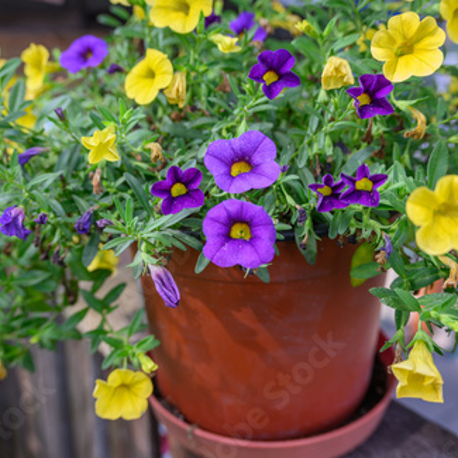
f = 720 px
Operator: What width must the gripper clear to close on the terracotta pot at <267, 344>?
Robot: About 0.106 m
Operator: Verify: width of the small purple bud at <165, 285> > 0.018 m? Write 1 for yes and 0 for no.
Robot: 0
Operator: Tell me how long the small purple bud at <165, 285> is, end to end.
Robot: About 0.018 m
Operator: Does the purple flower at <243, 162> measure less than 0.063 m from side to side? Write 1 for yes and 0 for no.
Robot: 1
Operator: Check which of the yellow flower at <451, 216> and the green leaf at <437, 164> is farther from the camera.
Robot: The green leaf
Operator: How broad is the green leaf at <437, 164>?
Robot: About 0.008 m
